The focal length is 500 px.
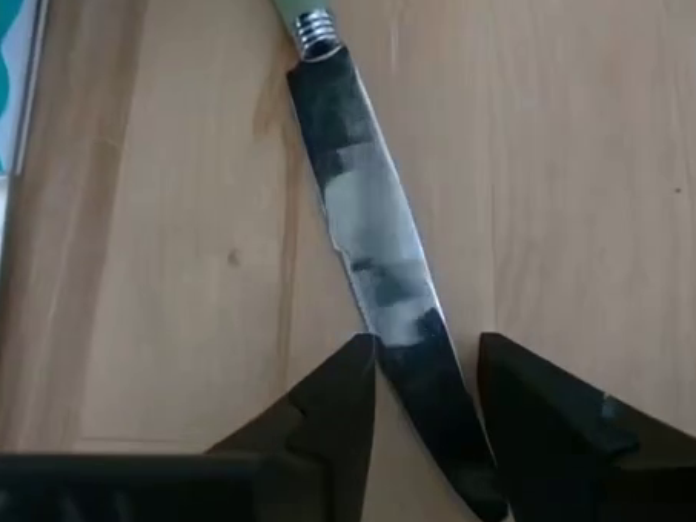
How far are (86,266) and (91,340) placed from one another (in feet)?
0.06

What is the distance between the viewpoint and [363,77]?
0.12 m

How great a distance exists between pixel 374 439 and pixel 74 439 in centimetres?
6.2

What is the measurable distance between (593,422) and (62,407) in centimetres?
10.2

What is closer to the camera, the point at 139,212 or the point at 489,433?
the point at 489,433

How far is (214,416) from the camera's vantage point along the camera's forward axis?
102 mm

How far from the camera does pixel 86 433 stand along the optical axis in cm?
10.4

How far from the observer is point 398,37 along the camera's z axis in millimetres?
117

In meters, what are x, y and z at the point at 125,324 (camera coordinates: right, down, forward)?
(-0.048, 0.014, 0.109)

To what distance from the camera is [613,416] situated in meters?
0.07

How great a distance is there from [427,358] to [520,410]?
0.90 inches

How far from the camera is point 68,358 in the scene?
109 millimetres

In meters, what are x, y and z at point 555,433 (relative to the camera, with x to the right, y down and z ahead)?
(0.029, 0.024, 0.067)

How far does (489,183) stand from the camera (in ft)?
0.35

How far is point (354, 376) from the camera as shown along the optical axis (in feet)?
0.27

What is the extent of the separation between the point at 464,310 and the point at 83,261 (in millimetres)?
85

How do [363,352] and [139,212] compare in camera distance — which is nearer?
[363,352]

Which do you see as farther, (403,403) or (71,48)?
(71,48)

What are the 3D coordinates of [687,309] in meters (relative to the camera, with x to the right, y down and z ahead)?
(0.068, 0.010, 0.095)

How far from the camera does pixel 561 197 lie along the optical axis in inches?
4.06

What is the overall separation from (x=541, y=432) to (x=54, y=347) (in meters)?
0.10
